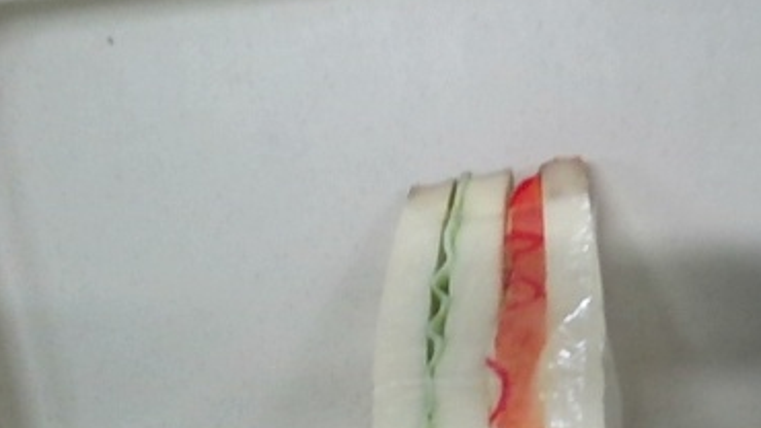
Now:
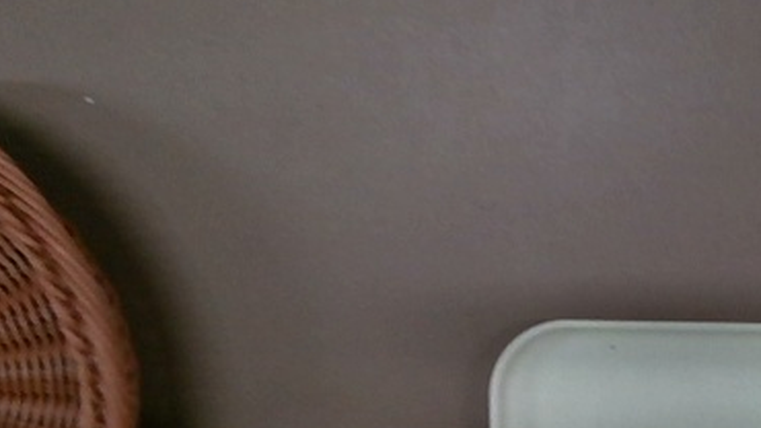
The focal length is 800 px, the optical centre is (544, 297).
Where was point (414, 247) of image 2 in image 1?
out of view
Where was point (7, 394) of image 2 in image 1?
out of view
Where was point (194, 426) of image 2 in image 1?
out of view
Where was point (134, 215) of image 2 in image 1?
out of view
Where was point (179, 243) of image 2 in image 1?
out of view
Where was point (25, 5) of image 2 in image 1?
out of view
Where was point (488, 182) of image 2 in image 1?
out of view
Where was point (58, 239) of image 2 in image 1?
out of view
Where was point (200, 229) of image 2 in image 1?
out of view
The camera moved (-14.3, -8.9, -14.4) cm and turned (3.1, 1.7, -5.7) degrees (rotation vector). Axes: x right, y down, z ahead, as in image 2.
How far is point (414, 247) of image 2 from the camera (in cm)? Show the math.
Match in image 1: out of view, so can't triangulate
Depth: about 35.5 cm
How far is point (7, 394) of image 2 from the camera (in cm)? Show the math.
Match in image 1: out of view, so can't triangulate
Depth: about 36.7 cm
